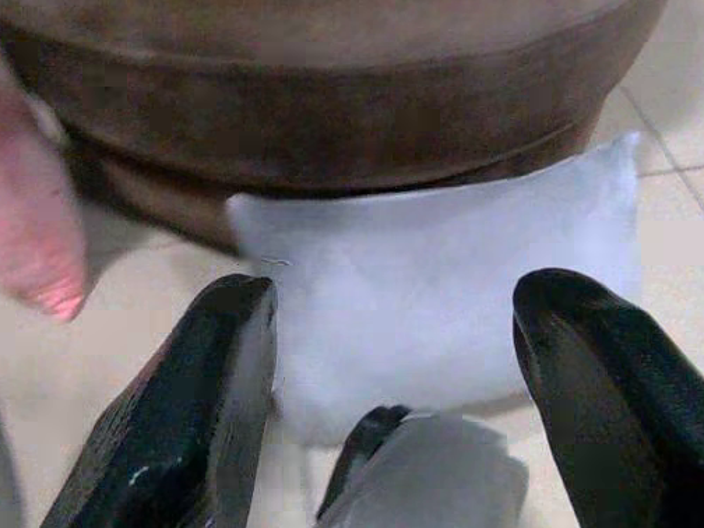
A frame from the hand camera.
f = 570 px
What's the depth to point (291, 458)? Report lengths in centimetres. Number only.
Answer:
60.1
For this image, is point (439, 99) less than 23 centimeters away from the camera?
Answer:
No
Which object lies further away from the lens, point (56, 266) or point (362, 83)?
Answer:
point (56, 266)
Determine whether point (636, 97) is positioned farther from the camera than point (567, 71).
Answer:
Yes
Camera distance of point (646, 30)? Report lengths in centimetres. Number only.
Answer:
51.8
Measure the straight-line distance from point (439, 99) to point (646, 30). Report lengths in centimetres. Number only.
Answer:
23.3
